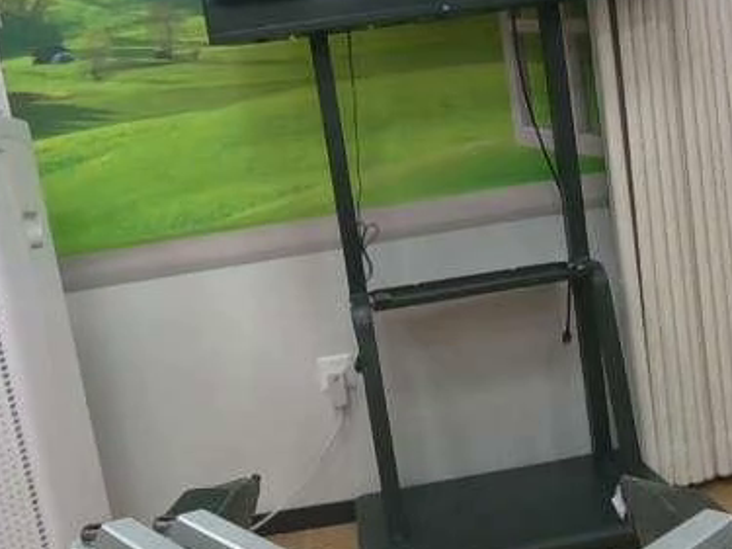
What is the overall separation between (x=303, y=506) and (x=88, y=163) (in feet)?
3.273

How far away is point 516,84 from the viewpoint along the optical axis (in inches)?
72.47

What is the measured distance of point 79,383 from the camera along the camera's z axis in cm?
163.7

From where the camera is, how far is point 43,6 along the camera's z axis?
1.831 m

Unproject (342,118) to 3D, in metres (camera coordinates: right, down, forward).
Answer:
(-0.053, -0.370, 1.848)

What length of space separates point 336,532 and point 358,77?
3.666ft

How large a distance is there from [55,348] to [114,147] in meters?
0.546

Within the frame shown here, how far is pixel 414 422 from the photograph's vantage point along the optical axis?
192.0 centimetres

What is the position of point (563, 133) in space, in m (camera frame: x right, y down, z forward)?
(0.451, -0.319, 1.736)

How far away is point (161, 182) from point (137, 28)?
0.357 metres

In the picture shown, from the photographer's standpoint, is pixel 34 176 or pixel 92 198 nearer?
pixel 34 176

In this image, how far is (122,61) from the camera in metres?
1.841

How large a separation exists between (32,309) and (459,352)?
97.6 centimetres

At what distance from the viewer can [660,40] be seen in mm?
1692

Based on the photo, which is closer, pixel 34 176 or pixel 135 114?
pixel 34 176

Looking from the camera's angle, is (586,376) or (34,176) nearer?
(34,176)

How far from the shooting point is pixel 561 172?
5.750ft

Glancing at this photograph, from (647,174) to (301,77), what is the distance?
834 millimetres

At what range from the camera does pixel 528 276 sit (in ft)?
5.268

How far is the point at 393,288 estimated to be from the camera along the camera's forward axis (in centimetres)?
180.4

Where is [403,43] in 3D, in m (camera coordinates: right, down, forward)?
(0.090, -0.543, 1.832)
